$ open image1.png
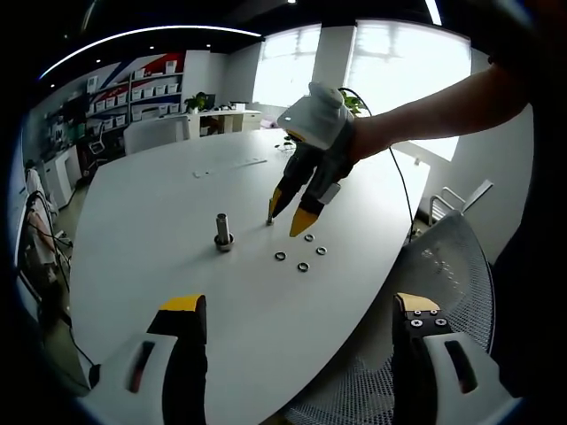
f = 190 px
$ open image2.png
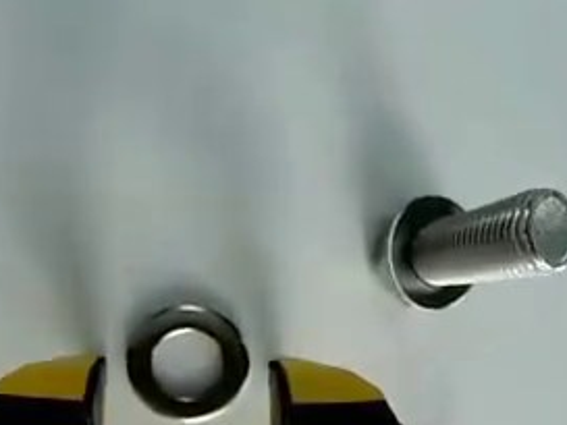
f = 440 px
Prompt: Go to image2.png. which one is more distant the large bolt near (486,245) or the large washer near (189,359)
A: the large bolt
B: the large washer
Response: B

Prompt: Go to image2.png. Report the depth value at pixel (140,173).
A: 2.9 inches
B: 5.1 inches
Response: B

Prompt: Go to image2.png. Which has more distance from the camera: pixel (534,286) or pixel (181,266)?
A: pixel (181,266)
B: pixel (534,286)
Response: B

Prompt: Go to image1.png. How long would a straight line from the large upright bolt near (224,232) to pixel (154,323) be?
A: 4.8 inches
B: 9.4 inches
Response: B

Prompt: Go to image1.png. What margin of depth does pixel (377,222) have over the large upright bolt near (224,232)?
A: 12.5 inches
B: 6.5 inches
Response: B

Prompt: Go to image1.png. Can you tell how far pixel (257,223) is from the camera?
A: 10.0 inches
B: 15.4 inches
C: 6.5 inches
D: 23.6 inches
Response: B

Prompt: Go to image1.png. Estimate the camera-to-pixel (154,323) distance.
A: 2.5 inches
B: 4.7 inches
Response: A

